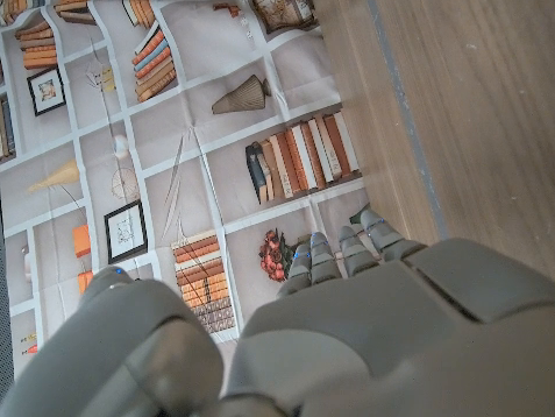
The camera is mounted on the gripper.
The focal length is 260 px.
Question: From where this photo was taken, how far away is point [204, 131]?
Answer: Approx. 23.7in

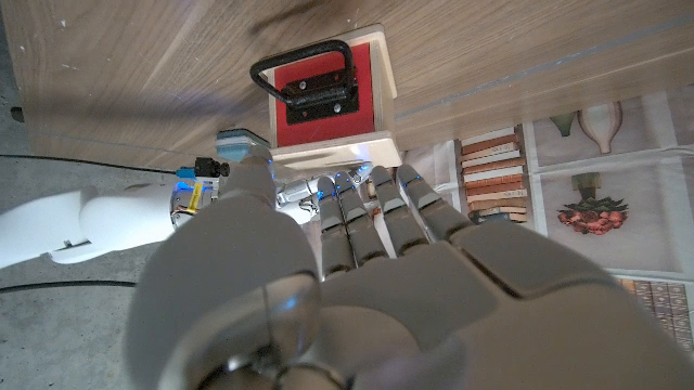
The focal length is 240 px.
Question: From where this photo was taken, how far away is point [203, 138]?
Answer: Approx. 21.2in

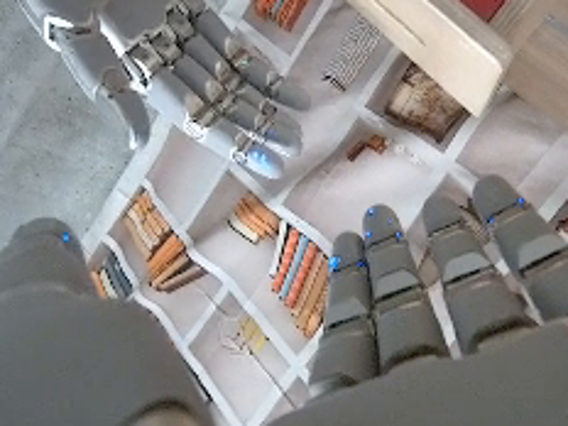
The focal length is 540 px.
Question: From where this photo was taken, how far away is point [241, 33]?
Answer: Approx. 42.7in

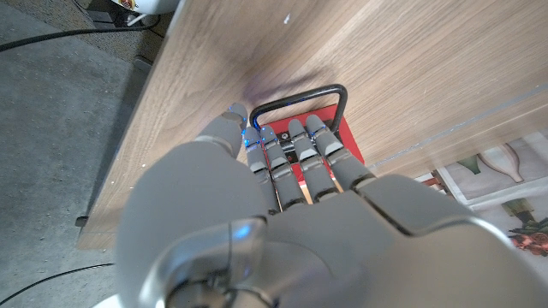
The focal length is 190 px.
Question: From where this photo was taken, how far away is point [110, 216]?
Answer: Approx. 17.1in

